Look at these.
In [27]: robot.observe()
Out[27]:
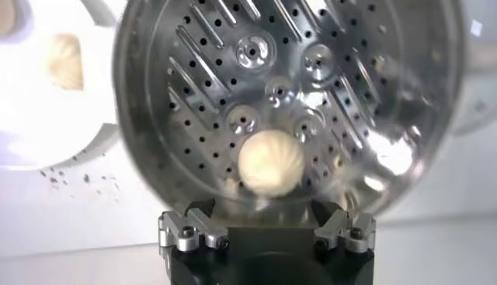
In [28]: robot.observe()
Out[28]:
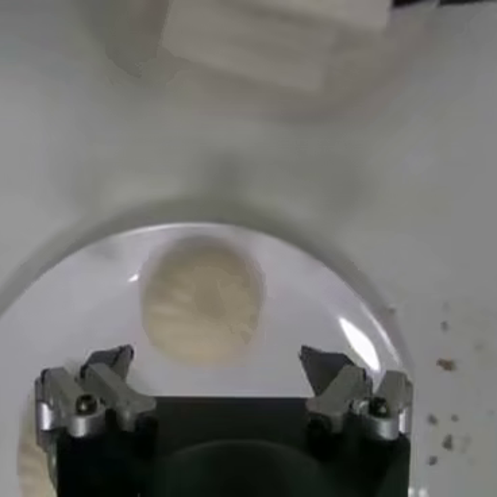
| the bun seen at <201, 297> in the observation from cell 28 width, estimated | 8.3 cm |
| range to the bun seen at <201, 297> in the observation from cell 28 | 28.3 cm |
